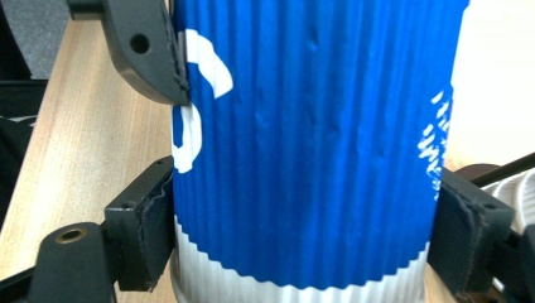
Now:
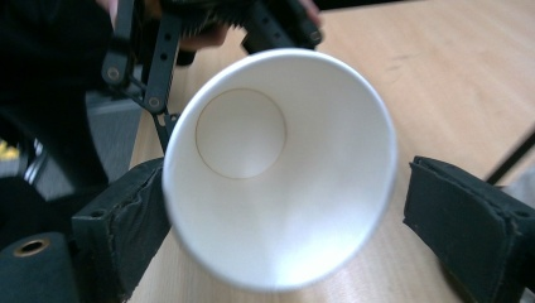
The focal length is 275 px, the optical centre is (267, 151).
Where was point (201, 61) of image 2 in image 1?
out of view
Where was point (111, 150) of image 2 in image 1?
[39, 40]
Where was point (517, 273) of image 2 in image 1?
on the gripper
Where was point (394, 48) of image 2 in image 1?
out of view
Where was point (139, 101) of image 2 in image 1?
moved
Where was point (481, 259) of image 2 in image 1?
on the gripper
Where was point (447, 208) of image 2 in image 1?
on the gripper
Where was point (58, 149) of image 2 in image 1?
out of view
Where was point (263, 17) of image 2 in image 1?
out of view
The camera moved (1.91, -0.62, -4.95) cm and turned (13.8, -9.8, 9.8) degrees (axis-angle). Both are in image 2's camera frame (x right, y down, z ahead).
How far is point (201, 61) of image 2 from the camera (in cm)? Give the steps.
In image 1: out of view, so can't triangulate
Estimated depth ≈ 36.7 cm
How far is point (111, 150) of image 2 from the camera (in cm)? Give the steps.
In image 1: (39, 40)
Lens distortion: small
Without the rotation = (39, 40) rotated by (-13.8, 9.8, -9.8) degrees = (109, 149)
Disparity in x = 109 - 111 = -2 px, too small to triangulate
Estimated depth ≈ 107.7 cm
